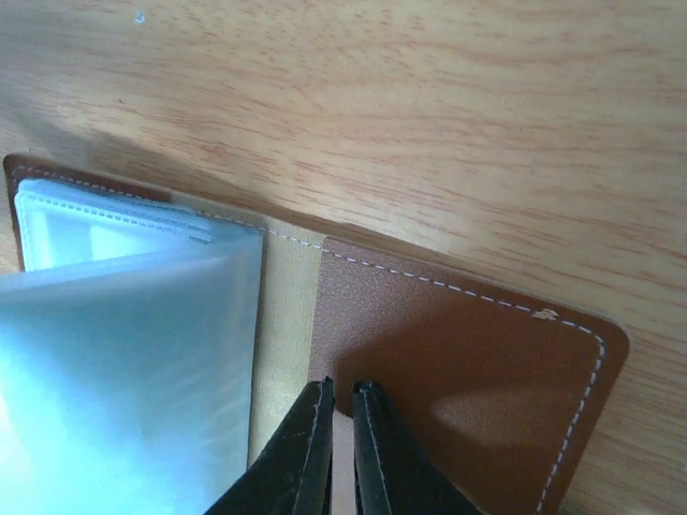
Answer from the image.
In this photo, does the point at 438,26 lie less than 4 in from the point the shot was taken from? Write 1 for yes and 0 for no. 1
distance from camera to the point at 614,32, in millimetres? About 61 mm.
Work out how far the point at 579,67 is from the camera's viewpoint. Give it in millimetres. It's roughly 64 mm from the lens.
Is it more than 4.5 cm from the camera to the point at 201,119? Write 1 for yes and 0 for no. 1
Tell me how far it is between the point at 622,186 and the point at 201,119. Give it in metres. Around 0.087 m, point to point.
